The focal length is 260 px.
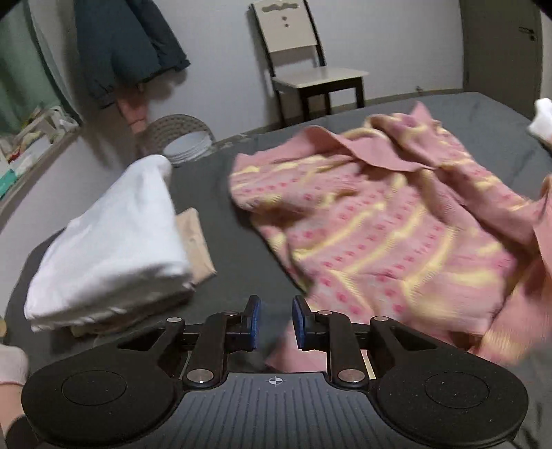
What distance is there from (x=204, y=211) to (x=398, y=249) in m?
0.247

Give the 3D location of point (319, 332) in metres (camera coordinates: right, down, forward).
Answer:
(0.017, 0.036, 0.094)

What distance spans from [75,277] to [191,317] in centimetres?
12.4

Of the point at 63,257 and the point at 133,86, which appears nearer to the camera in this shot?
the point at 63,257

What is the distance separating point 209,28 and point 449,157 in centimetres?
140.4

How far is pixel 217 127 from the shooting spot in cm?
146.5

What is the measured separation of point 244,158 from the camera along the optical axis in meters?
0.374

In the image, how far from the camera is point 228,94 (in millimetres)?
1341

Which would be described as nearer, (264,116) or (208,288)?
(208,288)

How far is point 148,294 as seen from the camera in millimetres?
219

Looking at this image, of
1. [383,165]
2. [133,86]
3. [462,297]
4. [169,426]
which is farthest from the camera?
[133,86]

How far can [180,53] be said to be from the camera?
39.59 inches

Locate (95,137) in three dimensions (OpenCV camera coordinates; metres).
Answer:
(-0.940, -0.526, 1.022)

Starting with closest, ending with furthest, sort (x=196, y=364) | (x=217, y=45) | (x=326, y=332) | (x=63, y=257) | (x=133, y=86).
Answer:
(x=196, y=364) < (x=326, y=332) < (x=63, y=257) < (x=133, y=86) < (x=217, y=45)

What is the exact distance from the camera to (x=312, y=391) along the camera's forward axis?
0.181 feet

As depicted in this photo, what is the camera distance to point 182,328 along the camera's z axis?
0.089 meters

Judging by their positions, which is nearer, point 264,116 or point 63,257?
point 63,257

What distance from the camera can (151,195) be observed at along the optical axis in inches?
9.48

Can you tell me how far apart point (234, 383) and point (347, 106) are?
6.076ft

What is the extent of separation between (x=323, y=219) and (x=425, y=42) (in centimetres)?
209.9

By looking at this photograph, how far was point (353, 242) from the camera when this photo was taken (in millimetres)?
244

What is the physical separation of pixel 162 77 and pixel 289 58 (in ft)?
2.426

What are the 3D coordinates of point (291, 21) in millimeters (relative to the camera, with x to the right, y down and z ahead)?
(90, -1218, 1056)
